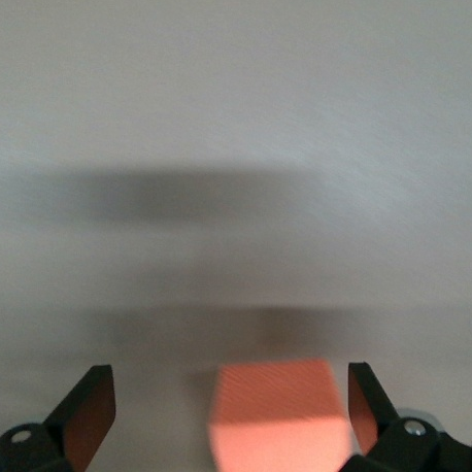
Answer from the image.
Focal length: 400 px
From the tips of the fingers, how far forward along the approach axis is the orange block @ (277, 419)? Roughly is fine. The orange block @ (277, 419): 1 cm.
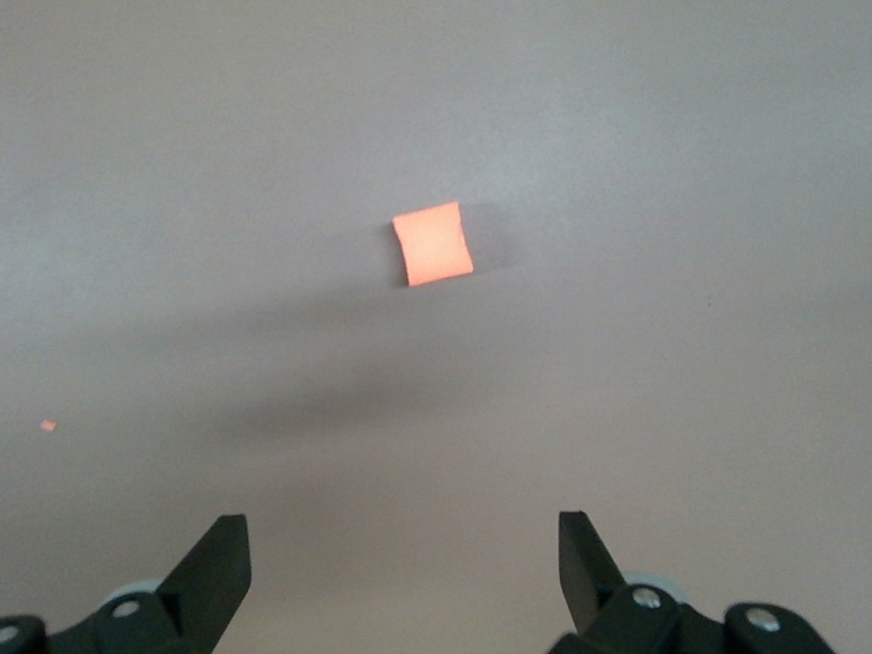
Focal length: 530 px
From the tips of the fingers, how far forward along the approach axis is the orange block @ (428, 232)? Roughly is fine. The orange block @ (428, 232): 33 cm.
